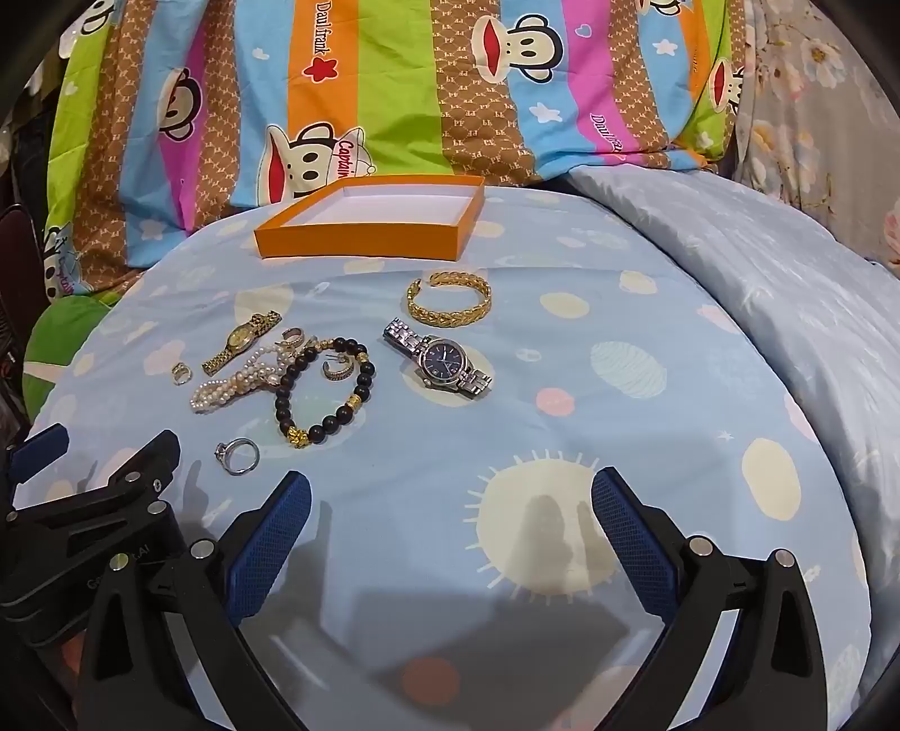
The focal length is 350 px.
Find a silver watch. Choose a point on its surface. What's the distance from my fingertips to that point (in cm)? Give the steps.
Where the fingertips would meet: pixel (454, 475), depth ≈ 12.9 cm
Silver watch: pixel (442, 361), depth ≈ 17.8 cm
Forward = object depth − fingertip depth = 17.8 − 12.9 = 4.9 cm
Right of the fingertips ≈ -0.6 cm
Down from the fingertips ≈ -4.5 cm
Straight-line distance = √(forward² + right² + down²) = √(4.9² + (-0.6)² + (-4.5)²) = 6.7 cm
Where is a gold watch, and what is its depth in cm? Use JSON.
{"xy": [245, 333], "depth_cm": 20.9}
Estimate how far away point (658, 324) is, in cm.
22.0
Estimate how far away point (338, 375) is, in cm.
18.3
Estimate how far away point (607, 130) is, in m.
0.527
